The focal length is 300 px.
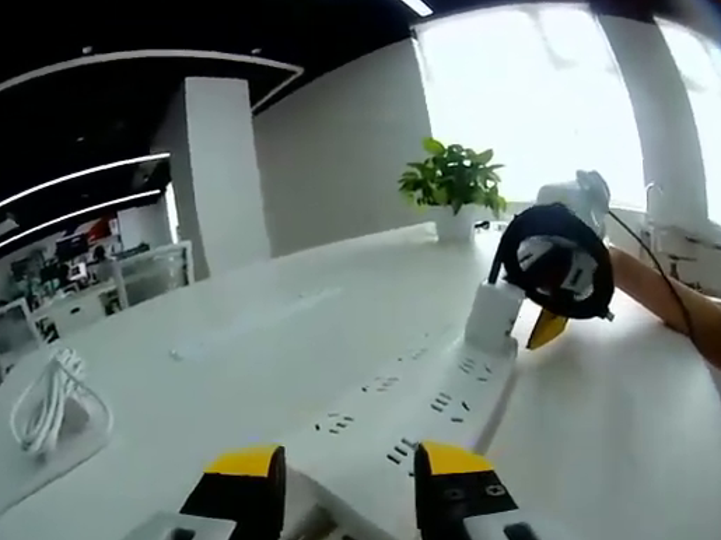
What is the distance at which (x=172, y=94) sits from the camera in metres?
2.40

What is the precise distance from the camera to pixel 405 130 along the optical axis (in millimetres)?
2402

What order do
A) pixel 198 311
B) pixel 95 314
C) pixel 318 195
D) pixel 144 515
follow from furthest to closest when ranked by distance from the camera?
pixel 318 195 > pixel 95 314 > pixel 198 311 > pixel 144 515

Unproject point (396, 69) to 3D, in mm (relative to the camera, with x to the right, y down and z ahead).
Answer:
(359, -1868, 2260)

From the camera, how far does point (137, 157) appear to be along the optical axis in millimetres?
3489

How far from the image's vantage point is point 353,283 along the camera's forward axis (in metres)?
0.57

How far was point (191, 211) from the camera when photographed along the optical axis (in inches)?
105.76

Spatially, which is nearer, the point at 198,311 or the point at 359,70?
the point at 198,311

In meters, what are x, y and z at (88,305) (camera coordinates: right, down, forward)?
(-1.840, 0.164, 1.368)

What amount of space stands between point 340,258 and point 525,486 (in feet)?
2.52

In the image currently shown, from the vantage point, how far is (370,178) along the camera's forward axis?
2745 mm

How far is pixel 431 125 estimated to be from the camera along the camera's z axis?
2.25 metres

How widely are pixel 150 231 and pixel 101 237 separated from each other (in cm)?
100.9

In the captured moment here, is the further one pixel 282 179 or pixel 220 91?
pixel 282 179

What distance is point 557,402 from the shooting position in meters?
0.17

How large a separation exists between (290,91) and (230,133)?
0.93 m

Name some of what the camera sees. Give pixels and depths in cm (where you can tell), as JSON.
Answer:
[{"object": "white charger", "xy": [492, 316], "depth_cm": 20.3}, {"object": "power strip", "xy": [406, 413], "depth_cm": 15.3}, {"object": "desk", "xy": [609, 434]}, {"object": "potted plant", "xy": [452, 186], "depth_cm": 88.9}, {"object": "coiled white cable", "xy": [52, 403]}]

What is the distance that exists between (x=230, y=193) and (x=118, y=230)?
10.462 ft
